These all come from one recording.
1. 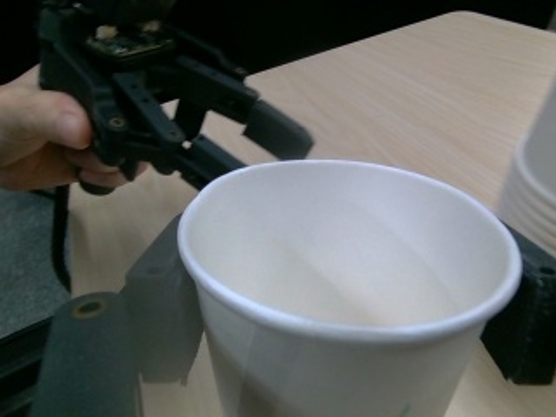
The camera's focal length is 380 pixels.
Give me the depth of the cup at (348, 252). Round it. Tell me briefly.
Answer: It's 10 cm away.
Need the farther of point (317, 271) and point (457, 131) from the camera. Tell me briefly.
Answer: It's point (457, 131).
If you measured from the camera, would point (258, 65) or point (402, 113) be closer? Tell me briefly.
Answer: That would be point (402, 113).
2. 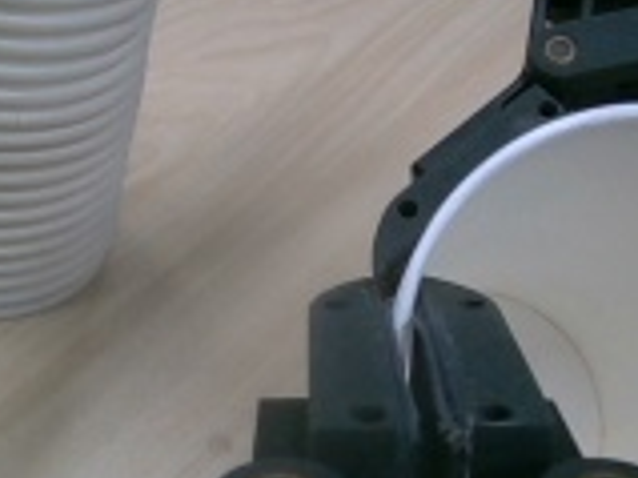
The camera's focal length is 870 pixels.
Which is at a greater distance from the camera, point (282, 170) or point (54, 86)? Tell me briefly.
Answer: That would be point (282, 170).
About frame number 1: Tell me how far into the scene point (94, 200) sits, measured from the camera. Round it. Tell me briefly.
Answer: 35 cm from the camera.
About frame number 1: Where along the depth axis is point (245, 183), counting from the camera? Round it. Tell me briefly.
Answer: Looks like 9 cm.
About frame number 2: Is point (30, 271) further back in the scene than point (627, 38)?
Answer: Yes
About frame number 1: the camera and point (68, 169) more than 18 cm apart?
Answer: Yes
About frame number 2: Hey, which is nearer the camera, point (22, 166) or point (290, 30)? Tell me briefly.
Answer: Point (22, 166) is closer.
